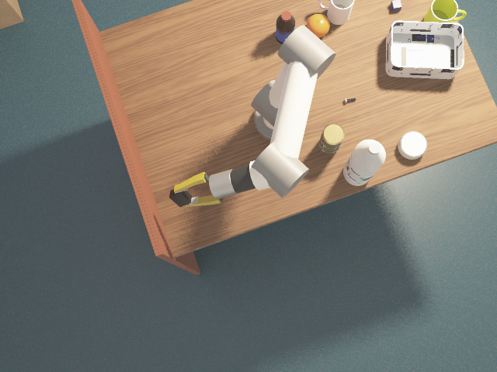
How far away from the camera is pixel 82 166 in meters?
2.879

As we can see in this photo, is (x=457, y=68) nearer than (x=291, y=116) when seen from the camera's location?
No

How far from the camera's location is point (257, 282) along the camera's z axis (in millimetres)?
2767

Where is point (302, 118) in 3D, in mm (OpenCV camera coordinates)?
(140, -176, 1654)

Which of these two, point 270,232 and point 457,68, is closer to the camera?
point 457,68

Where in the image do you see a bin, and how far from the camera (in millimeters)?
(424,49), 2060 millimeters

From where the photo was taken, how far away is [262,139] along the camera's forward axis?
79.48 inches

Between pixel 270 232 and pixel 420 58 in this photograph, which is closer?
pixel 420 58

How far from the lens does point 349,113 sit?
2028 mm

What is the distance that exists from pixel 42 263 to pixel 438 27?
1.894m

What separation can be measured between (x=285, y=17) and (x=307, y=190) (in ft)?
1.745

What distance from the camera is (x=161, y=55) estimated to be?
207.8 centimetres

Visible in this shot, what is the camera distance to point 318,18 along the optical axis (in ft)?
6.624

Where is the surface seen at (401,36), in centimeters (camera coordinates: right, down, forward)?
(49.4, -48.4, 206.9)

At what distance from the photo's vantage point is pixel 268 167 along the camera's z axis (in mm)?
1632

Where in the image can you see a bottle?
[364, 162]

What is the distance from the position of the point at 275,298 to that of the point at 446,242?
78.4cm

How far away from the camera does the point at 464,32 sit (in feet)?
9.711

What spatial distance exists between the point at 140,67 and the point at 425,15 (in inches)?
36.89
